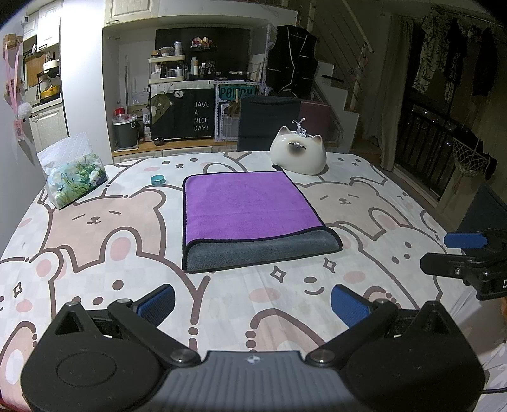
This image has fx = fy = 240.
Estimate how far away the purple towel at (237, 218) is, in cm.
53.2
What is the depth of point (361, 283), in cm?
39.1
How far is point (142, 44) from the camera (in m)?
1.607
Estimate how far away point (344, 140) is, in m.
2.455
